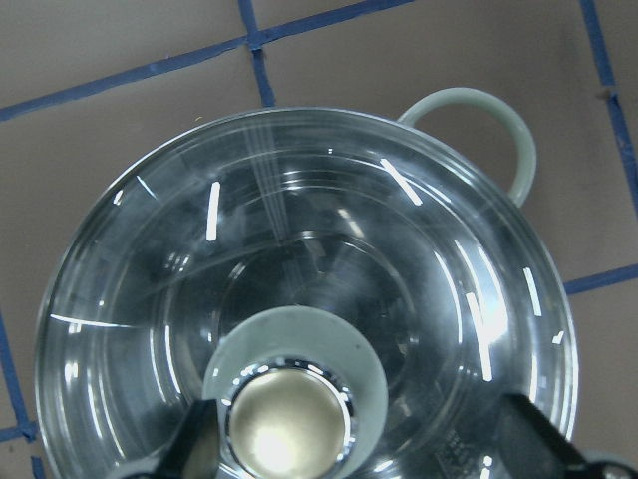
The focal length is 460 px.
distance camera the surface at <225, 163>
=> 226mm
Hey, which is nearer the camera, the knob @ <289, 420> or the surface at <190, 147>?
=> The knob @ <289, 420>
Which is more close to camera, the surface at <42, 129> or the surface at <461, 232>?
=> The surface at <461, 232>
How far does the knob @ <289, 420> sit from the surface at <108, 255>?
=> 130mm
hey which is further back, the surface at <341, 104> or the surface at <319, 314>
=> The surface at <341, 104>
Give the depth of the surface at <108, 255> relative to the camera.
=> 223mm
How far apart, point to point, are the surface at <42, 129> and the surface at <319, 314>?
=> 296mm
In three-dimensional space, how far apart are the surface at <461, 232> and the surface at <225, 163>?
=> 120mm
